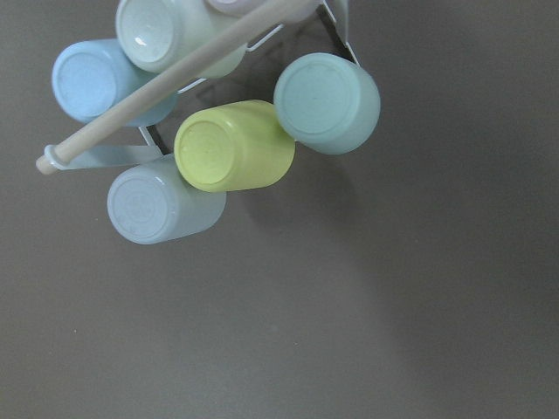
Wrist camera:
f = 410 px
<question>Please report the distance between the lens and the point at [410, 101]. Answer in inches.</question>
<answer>16.0 inches</answer>
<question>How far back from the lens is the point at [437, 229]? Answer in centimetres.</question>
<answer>42.0 centimetres</answer>
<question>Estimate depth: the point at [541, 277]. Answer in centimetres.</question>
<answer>41.1 centimetres</answer>
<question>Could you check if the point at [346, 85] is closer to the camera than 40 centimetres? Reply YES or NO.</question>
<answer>YES</answer>
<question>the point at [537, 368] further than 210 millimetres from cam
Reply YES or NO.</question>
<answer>YES</answer>
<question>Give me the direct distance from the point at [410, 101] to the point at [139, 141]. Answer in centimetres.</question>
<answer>29.3 centimetres</answer>
